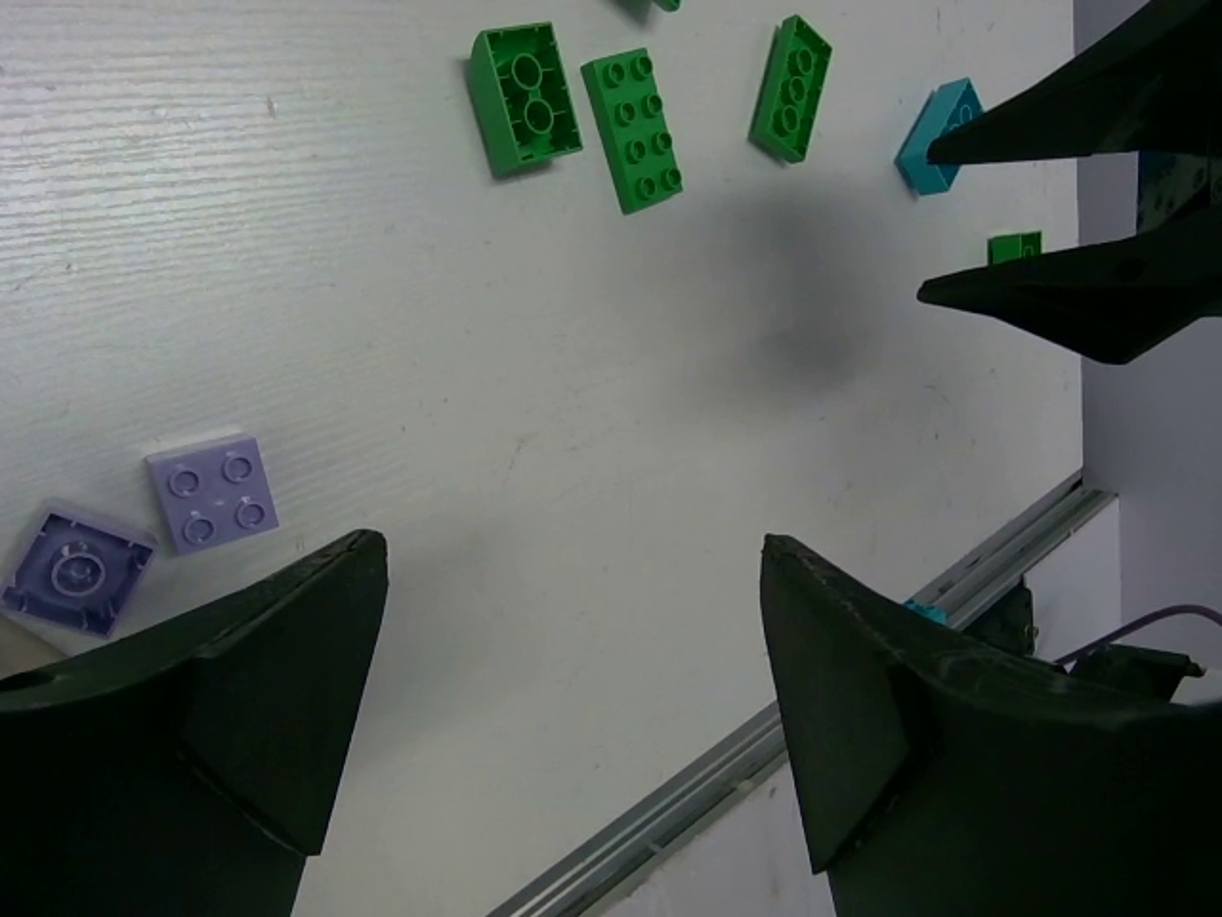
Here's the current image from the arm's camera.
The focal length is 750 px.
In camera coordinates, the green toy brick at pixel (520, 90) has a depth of 11 inches.
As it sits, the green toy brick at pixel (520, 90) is 1 inch tall.
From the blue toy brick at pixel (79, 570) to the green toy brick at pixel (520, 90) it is 9 inches.
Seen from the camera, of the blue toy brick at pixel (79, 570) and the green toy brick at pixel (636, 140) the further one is the green toy brick.
